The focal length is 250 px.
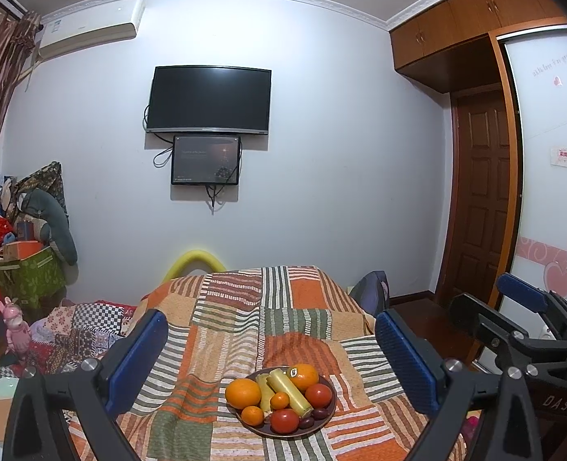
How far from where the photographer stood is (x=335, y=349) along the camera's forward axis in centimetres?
56.3

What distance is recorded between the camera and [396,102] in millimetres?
1686

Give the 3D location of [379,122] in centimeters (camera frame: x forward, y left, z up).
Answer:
(167.3, -72.5, 81.3)

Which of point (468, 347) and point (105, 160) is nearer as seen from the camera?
point (105, 160)

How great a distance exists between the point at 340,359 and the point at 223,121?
1.317 metres

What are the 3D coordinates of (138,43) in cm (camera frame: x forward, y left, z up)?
(110.8, 93.2, 124.9)

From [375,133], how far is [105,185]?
6.114ft

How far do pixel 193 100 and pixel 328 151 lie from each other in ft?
3.006

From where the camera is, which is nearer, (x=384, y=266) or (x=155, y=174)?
(x=155, y=174)

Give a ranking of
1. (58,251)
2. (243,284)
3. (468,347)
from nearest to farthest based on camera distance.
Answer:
(243,284)
(58,251)
(468,347)

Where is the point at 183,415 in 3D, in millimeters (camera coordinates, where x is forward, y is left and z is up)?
(328, 174, -326)

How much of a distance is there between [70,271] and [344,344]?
173.1 centimetres

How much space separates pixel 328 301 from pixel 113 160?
1.422 m

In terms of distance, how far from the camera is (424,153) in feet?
6.040

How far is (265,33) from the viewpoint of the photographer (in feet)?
4.357

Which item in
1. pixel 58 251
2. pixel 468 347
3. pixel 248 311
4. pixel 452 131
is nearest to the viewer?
pixel 248 311

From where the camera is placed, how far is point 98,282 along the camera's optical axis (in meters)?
1.321

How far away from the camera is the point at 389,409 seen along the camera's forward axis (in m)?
0.359

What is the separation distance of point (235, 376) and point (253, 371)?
0.049 m

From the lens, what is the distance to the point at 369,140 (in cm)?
167.4

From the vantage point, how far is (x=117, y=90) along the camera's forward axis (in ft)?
3.764

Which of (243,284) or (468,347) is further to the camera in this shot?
(468,347)

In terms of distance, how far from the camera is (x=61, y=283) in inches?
44.76
